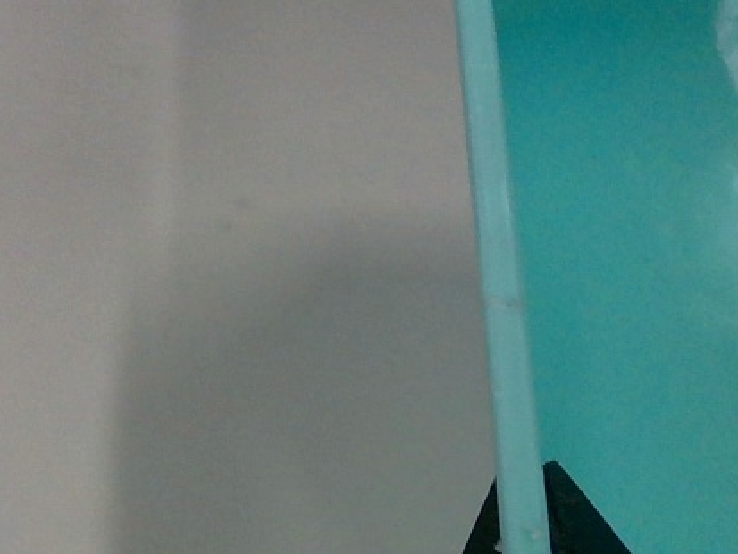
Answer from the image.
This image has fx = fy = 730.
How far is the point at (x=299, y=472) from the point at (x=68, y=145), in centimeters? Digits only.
14.5
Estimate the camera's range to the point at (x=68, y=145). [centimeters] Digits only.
28.0
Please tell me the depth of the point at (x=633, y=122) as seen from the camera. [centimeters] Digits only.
17.8
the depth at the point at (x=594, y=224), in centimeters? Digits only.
17.1
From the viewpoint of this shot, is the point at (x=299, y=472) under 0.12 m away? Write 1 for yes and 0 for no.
0
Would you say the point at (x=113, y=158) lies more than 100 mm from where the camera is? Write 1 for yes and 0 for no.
1
